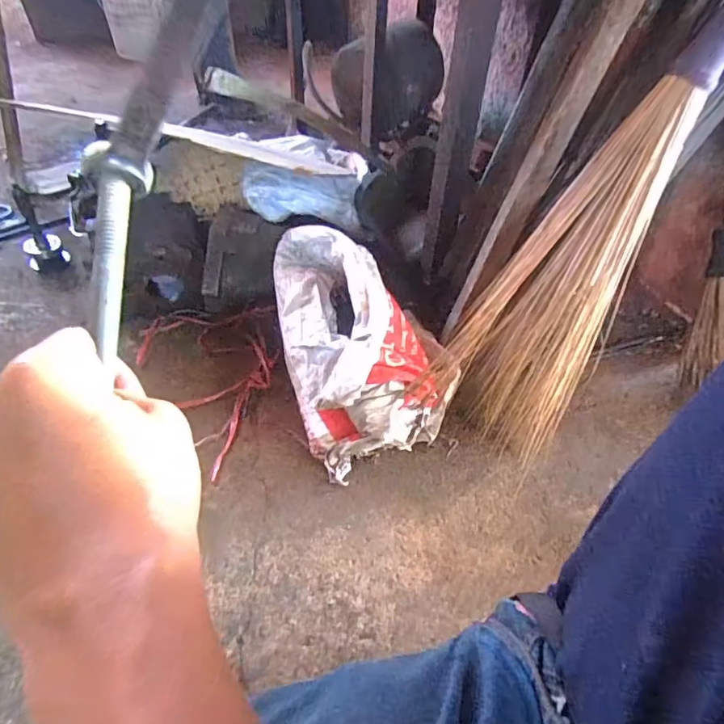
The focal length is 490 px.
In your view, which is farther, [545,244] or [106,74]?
[106,74]

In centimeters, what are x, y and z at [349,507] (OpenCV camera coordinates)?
(-2.0, 23.0, 77.3)

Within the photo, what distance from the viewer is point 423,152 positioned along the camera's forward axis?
1.144 m

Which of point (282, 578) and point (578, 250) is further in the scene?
point (578, 250)

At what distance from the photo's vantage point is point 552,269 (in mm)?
822

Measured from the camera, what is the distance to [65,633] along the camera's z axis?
0.133m

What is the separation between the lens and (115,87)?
7.543 feet

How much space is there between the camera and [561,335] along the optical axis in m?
0.841

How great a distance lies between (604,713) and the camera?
26.7cm

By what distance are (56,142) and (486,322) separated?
1.687 metres

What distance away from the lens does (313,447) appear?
0.818 metres

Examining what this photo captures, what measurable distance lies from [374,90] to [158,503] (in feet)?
5.819

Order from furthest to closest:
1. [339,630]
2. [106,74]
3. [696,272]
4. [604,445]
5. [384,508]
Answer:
1. [106,74]
2. [696,272]
3. [604,445]
4. [384,508]
5. [339,630]

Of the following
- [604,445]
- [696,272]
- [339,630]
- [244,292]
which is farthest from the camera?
[696,272]

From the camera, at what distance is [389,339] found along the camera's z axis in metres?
0.829

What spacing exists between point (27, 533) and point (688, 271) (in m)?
1.332

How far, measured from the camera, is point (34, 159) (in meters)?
1.732

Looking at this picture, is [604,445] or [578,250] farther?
[604,445]

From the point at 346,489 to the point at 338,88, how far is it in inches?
53.94

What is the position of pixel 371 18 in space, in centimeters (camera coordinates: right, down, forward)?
(2.8, -103.8, 147.2)

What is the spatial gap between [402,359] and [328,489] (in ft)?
0.797

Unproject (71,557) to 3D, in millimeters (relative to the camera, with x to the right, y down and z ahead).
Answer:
(-85, 57, 143)

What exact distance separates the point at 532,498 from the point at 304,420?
1.320 feet
